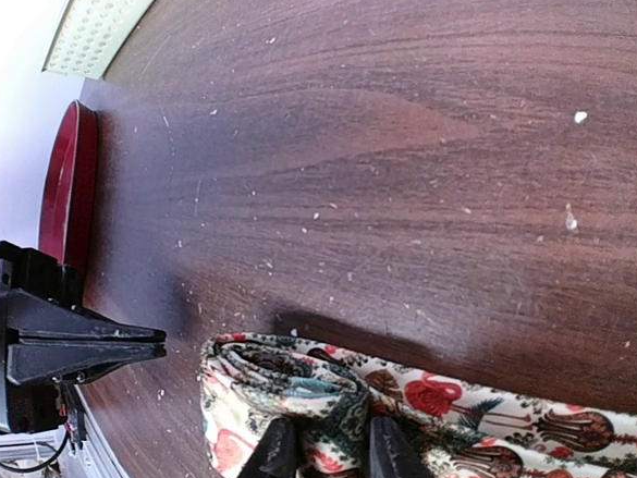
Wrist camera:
### the folded cloth at column 289, row 387 vs point column 10, row 194, which is further away
Use a full sentence.
Between the folded cloth at column 289, row 387 and point column 10, row 194, the object deeper in the scene is point column 10, row 194.

### What's the range from the camera to point column 339, row 377 in mm? Use a full sentence.
Point column 339, row 377 appears at a camera distance of 94 millimeters.

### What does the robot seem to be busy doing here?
handling or folding patterned fabric

### What is the distance between the camera and point column 477, row 341 in mm? Use a full sentence.
Point column 477, row 341 has a depth from the camera of 84 millimeters.

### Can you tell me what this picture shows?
A close view of a dark wood-grain tabletop with black gripper fingers at a bunched, patterned piece of fabric, another black gripper at the left, and a red container near the far edge.

### Tell me how far into the scene point column 461, row 184 sits, measured from the camera. (in mm) Use a full sentence.
From the look of it, point column 461, row 184 is 91 millimeters from the camera.

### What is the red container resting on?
the wood-grain tabletop

